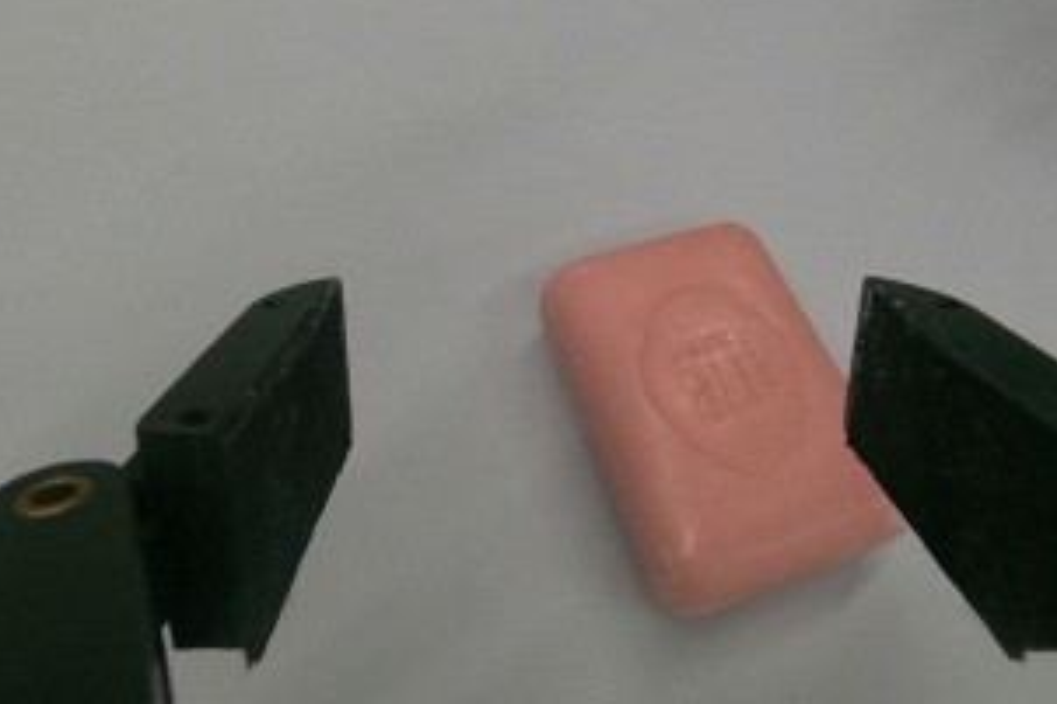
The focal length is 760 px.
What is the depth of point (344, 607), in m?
0.155
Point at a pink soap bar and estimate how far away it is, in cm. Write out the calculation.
Location: (701, 369)
Opposite edges: (651, 242), (785, 581)
Apparent span = sqrt((785 - 651)^2 + (581 - 242)^2) = 365 px
True span ≈ 7.4 cm
Depth = focal length * true span / apparent span = 760 * 7.4 / 365 = 15.4 cm
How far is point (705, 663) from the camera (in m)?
0.151
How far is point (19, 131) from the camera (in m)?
0.221
